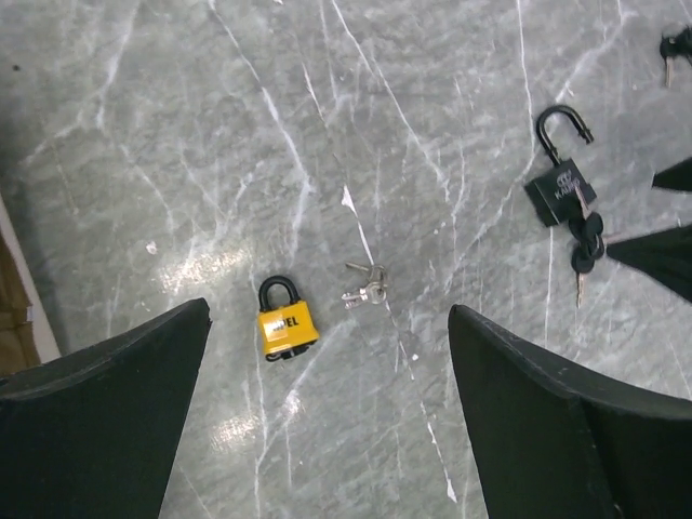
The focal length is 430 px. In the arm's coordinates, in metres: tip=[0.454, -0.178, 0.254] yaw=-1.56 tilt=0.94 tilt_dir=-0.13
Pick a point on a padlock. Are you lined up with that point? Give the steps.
Padlock: at (287, 327)
Where the gripper would land if lowered vertically: (291, 293)
Gap right in the image: about -0.004 m
Gap up in the image: about -0.028 m
Image right, in the arm's axes = (cos(yaw), sin(yaw)) = (cos(-1.56), sin(-1.56)) = (0.011, -1.000)
Image up, in the arm's axes = (-sin(yaw), cos(yaw)) = (1.000, 0.011)
Move = gap right * image right + gap up * image up = -0.004 * (0.011, -1.000) + (-0.028) * (1.000, 0.011) = (-0.028, 0.004) m
Target = tip + move = (0.454, -0.178) + (-0.028, 0.004) = (0.426, -0.174) m
Distance to move = sqrt((-0.028)^2 + 0.004^2) = 0.028 m
Lined up (within 0.02 m)? 0.028 >= 0.02, so no
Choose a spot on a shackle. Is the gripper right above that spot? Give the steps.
Shackle: at (560, 108)
Where the gripper would land if lowered vertically: (291, 293)
Gap right in the image: about 0.267 m
Gap up in the image: about 0.187 m
Image right, in the arm's axes = (cos(yaw), sin(yaw)) = (cos(-1.56), sin(-1.56)) = (0.011, -1.000)
Image up, in the arm's axes = (-sin(yaw), cos(yaw)) = (1.000, 0.011)
Move = gap right * image right + gap up * image up = 0.267 * (0.011, -1.000) + 0.187 * (1.000, 0.011) = (0.190, -0.265) m
Target = tip + move = (0.454, -0.178) + (0.190, -0.265) = (0.644, -0.443) m
Distance to move = sqrt(0.190^2 + (-0.265)^2) = 0.326 m
Lined up (within 0.02 m)? 0.326 >= 0.02, so no
